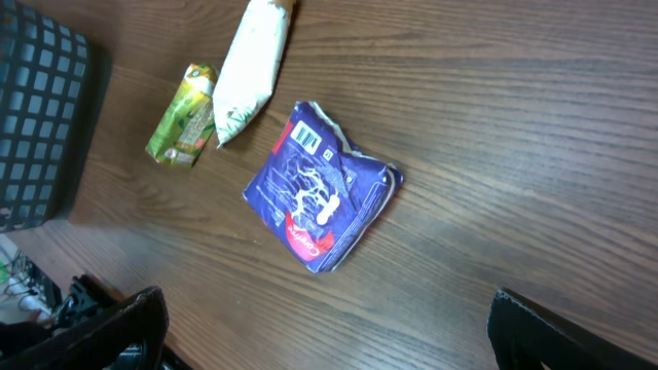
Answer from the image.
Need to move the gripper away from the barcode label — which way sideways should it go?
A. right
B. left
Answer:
A
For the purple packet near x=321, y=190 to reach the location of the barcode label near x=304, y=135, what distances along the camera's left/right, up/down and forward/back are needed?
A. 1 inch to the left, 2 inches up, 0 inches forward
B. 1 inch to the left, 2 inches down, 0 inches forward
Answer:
A
